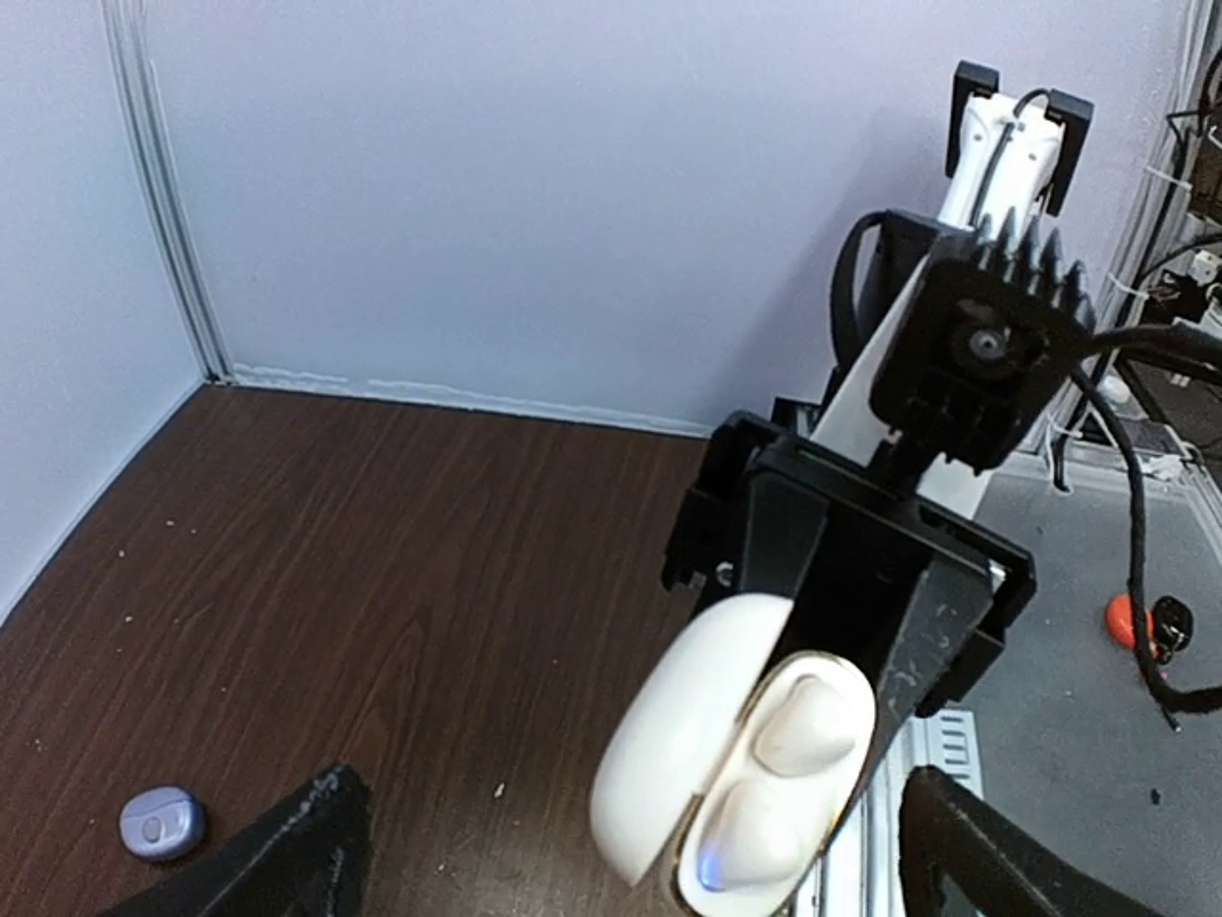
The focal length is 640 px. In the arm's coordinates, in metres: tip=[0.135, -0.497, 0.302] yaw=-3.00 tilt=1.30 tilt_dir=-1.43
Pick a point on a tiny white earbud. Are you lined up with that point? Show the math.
Tiny white earbud: pixel (753, 845)
Spot straight below the gripper: (634, 811)
Gap right in the picture ~ 0.017 m
Gap up in the picture ~ -0.007 m
Picture right, in the arm's axes = (cos(yaw), sin(yaw)) = (cos(-3.00), sin(-3.00)) = (-0.990, -0.141)
Picture up, in the arm's axes = (-sin(yaw), cos(yaw)) = (0.141, -0.990)
Move = gap right * picture right + gap up * picture up = 0.017 * (-0.990, -0.141) + (-0.007) * (0.141, -0.990) = (-0.018, 0.005) m
Target = tip + move = (0.135, -0.497) + (-0.018, 0.005) = (0.117, -0.492) m
Distance to move = sqrt((-0.018)**2 + 0.005**2) = 0.019 m
Lined up (within 0.02 m)? 0.019 < 0.02, so yes
